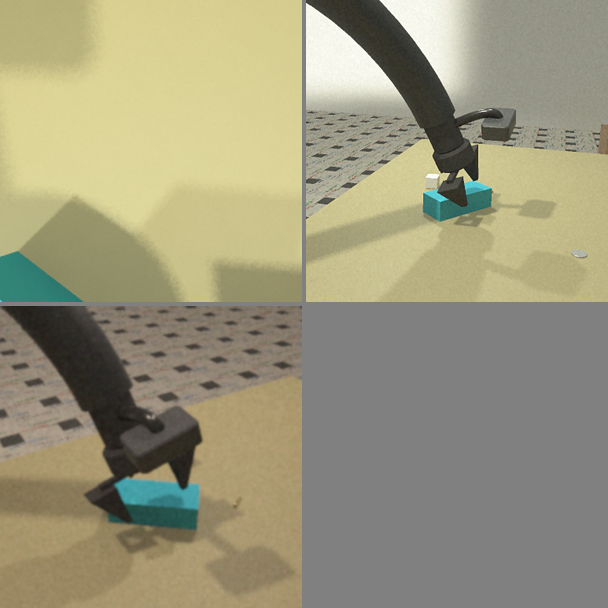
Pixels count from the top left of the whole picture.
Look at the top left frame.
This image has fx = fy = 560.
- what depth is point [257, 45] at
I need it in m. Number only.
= 0.14
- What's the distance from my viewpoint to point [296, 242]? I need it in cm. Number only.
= 13
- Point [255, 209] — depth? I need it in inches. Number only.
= 5
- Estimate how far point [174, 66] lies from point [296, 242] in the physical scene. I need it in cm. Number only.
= 5
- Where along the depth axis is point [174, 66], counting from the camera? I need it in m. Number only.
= 0.14
